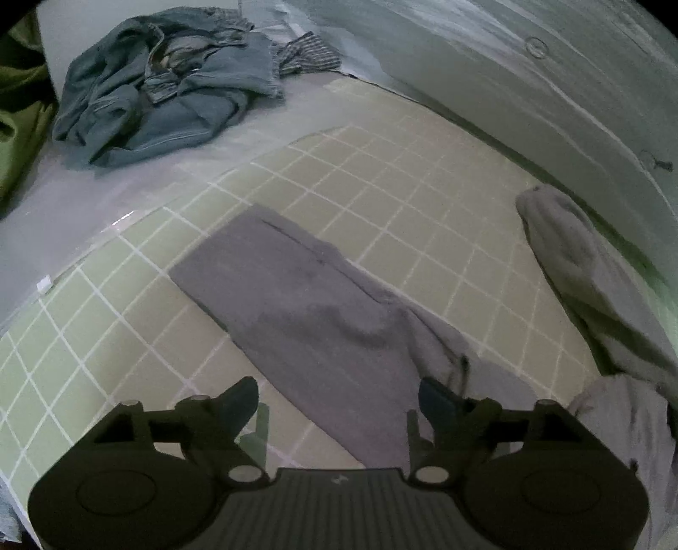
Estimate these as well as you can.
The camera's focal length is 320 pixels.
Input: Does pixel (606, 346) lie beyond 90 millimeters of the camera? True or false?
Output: True
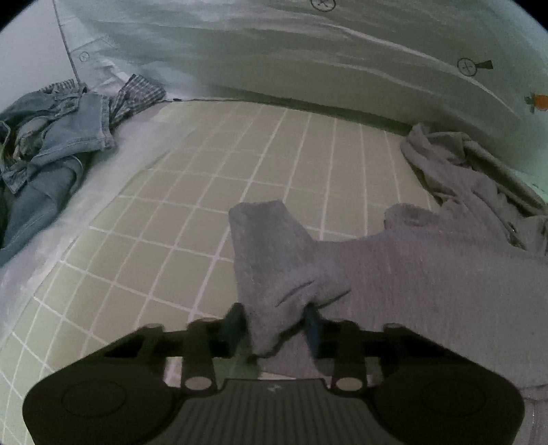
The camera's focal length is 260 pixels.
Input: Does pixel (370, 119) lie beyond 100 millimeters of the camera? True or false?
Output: True
